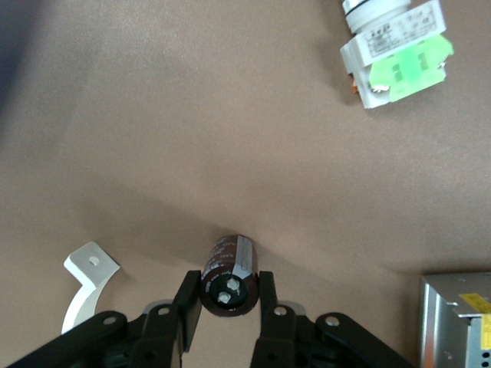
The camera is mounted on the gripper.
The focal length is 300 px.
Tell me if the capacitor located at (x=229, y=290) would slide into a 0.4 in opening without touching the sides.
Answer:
Nope.
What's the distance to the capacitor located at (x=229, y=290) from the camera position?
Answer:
5.8 in.
